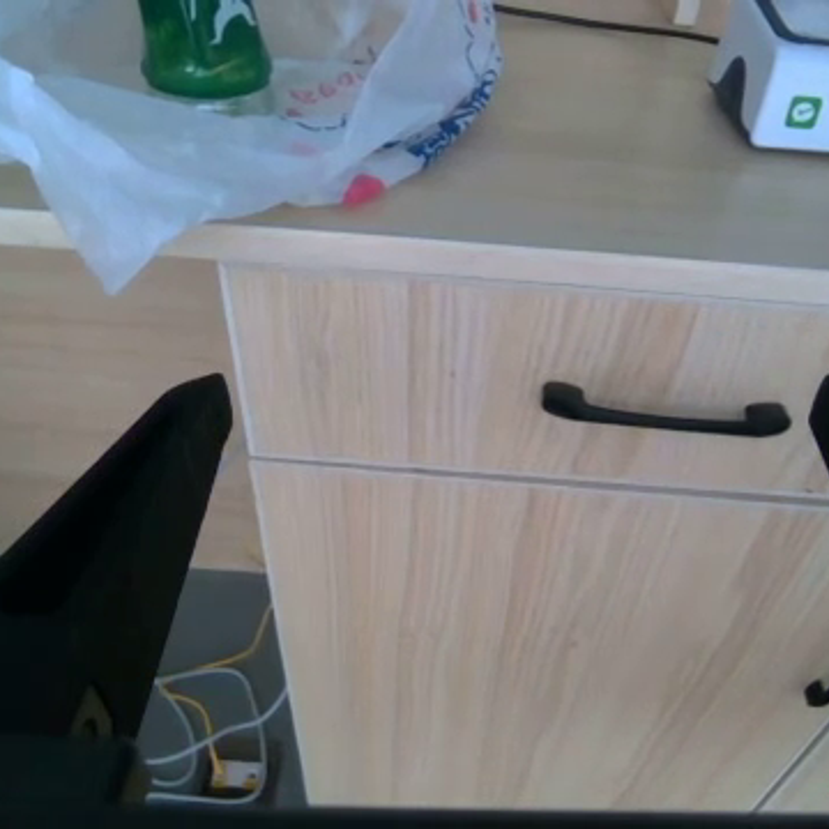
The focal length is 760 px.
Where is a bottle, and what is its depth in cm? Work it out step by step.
Position in the image: (208, 61)
Endpoints: (146, 57), (268, 57)
Size in pixels = 268 - 146 = 122 px
True size ≈ 6.1 cm
Distance = focal length * true size / size in pixels = 760 * 6.1 / 122 = 38.0 cm
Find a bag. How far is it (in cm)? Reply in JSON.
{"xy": [24, 90], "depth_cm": 26.4}
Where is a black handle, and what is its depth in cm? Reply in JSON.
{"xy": [765, 417], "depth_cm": 38.7}
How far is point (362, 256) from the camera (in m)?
0.34
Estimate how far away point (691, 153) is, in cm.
42.5
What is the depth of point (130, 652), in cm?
9.1
